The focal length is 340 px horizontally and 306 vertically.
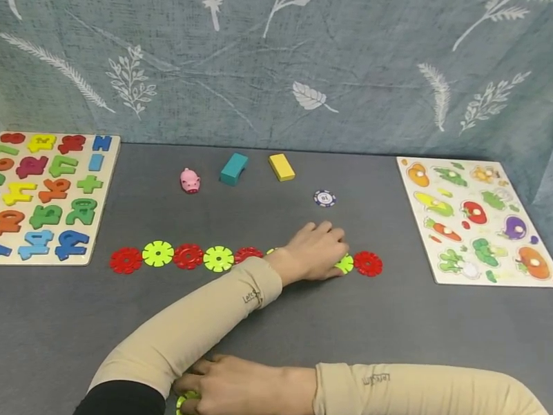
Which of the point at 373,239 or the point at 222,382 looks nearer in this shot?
the point at 222,382

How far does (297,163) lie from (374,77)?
0.211 m

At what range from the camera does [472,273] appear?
1.948 ft

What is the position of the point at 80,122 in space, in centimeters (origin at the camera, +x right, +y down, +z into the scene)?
(-36.2, -17.6, 60.0)

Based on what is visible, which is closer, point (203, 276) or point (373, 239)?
point (203, 276)

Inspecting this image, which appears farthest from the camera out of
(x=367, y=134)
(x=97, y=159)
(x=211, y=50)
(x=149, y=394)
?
(x=367, y=134)

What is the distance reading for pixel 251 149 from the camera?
697mm

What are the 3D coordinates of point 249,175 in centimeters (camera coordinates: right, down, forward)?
(-5.2, -6.7, 64.7)

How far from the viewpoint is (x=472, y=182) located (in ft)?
2.353

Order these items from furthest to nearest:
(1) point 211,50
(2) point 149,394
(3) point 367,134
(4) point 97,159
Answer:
(3) point 367,134, (4) point 97,159, (1) point 211,50, (2) point 149,394

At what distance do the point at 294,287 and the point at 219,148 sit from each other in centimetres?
33.6

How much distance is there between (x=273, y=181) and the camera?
2.123 ft

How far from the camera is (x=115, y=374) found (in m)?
0.283

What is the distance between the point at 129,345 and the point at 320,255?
10.70 inches

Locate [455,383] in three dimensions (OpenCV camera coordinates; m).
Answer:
(0.173, 0.190, 0.349)

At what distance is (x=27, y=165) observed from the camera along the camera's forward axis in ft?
1.832

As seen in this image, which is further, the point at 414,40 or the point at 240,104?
the point at 240,104

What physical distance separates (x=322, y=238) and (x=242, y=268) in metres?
0.146

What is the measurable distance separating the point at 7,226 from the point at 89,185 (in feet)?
0.456

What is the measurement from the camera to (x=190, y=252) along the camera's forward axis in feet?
1.744

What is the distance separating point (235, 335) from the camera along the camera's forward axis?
47.9cm

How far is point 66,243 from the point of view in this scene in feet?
1.620

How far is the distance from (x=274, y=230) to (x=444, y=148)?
16.83 inches
